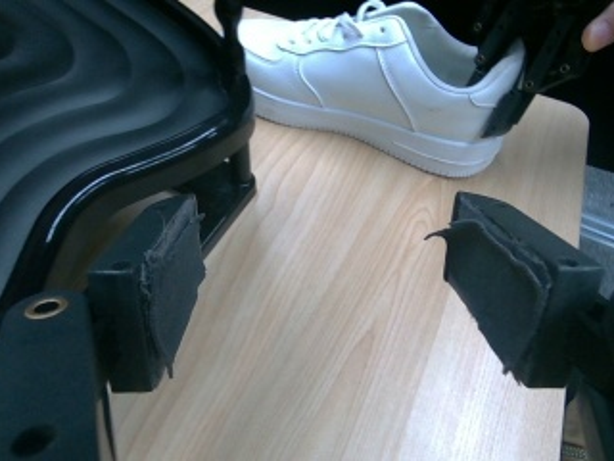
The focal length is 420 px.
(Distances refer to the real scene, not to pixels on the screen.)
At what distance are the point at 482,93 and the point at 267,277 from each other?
0.669 ft

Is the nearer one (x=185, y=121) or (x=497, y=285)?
(x=497, y=285)

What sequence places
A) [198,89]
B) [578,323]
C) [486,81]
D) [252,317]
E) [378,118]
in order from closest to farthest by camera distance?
[578,323] → [198,89] → [252,317] → [486,81] → [378,118]

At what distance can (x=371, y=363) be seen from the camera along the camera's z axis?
260 mm

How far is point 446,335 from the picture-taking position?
10.81 inches

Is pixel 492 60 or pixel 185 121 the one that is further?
pixel 492 60

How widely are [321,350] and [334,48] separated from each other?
0.222 metres

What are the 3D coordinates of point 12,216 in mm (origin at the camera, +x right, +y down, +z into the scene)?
(-132, -6, 181)

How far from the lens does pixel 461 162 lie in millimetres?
347

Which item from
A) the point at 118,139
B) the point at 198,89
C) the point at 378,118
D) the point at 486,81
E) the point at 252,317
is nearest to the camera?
the point at 118,139

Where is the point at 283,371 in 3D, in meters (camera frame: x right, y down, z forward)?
(-0.015, 0.086, 0.253)

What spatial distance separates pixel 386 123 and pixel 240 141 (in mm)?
155

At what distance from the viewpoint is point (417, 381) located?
25.5cm

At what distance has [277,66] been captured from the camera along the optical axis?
0.346 meters

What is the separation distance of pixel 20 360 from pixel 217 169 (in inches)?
11.11

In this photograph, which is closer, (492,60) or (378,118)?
(492,60)

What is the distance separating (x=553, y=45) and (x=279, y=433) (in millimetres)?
293

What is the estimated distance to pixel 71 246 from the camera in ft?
0.586

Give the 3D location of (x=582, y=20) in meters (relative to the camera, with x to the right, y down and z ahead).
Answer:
(0.169, -0.129, 0.258)

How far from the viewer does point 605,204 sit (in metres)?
1.229

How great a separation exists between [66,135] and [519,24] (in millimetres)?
296

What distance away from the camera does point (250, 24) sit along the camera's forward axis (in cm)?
37.1

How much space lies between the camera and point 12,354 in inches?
2.35
